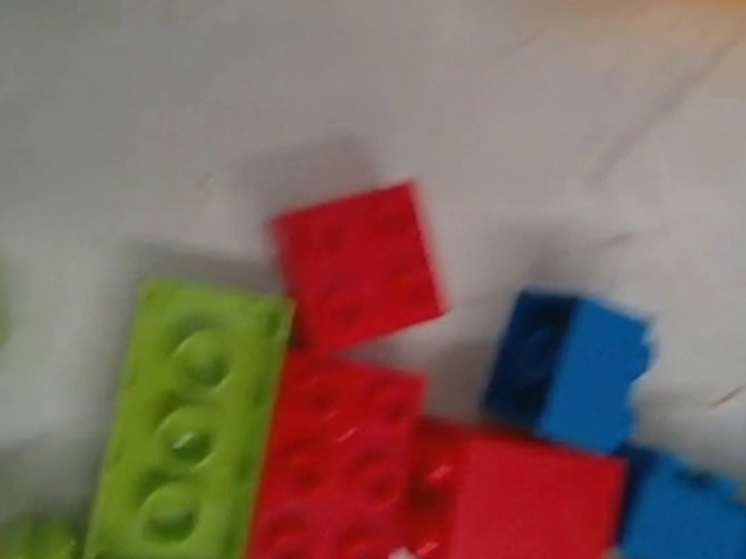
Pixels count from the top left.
In terms of the image's left and right, which way does the blue lego near (571, 360) go to reach the blue brick near (689, 526)?
right
As pictured, are the gripper fingers to the left or the right of the long lime brick near (172, 515)?
right
To drag the blue lego near (571, 360) across to the blue brick near (689, 526), does it go up or down in the image?
down
With the long lime brick near (172, 515) as the reference, is the blue lego near (571, 360) down or up on screen?
up
